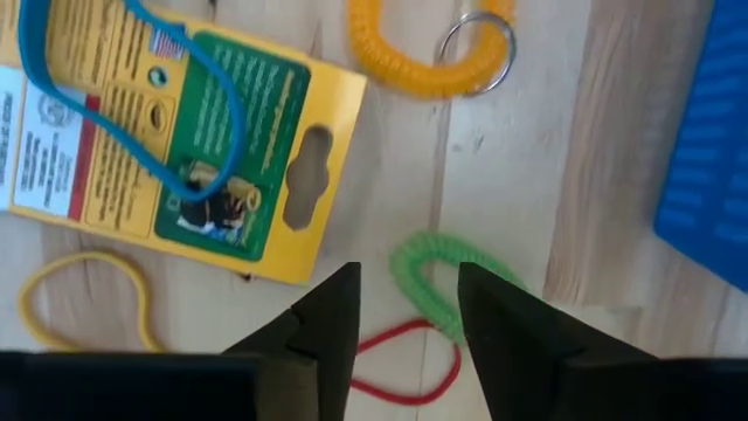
Keeping the orange coil seen at (433,82) visible while masking the yellow packet seen at (76,185), from which side of the image should a card slide in: right or left?
left
If a scanner bar swept this photo starting at its right side, which would it pass over later, the yellow packet seen at (76,185) or the orange coil seen at (433,82)?
the yellow packet
